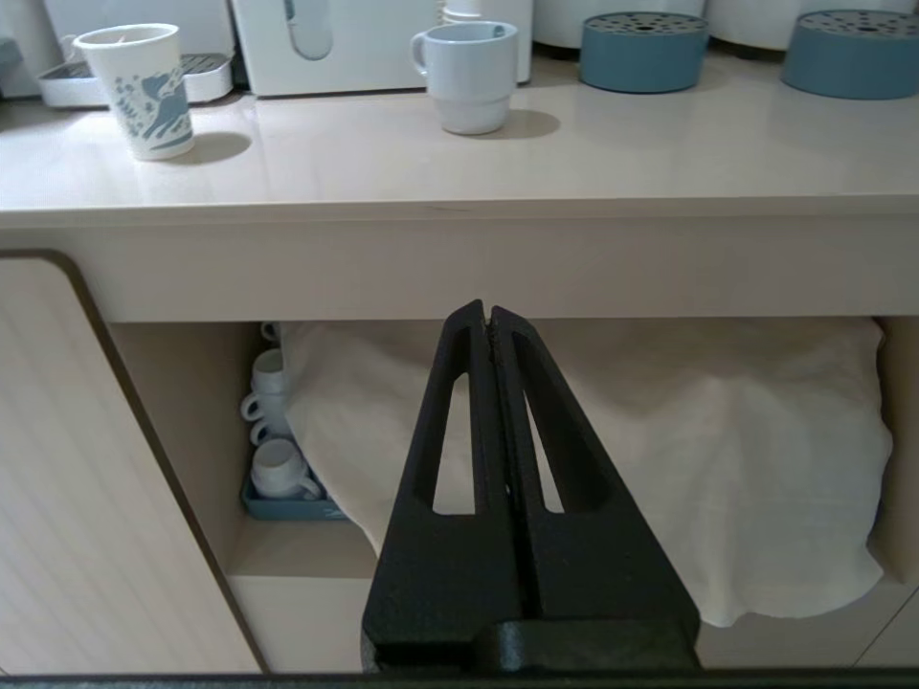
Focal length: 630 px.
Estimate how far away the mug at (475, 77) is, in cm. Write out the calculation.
Actual size: about 7.3 cm
Edge pixels: (423, 77), (513, 77)
Size in pixels = 513 - 423 = 90 px
Depth = focal length * actual size / size in pixels = 630 * 7.3 / 90 = 51.1 cm
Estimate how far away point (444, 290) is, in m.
0.490
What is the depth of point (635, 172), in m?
0.462
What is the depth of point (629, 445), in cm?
71.5
